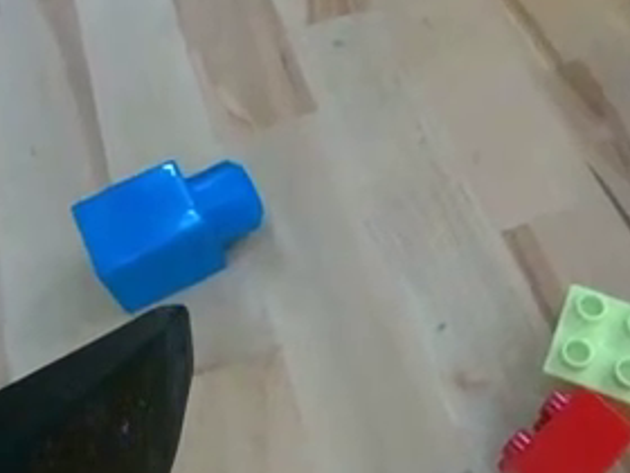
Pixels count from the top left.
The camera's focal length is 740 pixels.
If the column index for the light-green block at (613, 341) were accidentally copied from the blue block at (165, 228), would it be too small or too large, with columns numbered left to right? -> too small
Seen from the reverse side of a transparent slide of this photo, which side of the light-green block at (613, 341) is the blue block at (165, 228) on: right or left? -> right
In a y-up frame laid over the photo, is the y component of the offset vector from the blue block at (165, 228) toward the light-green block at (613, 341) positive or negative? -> negative
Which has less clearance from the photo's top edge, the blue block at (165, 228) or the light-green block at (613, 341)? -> the blue block
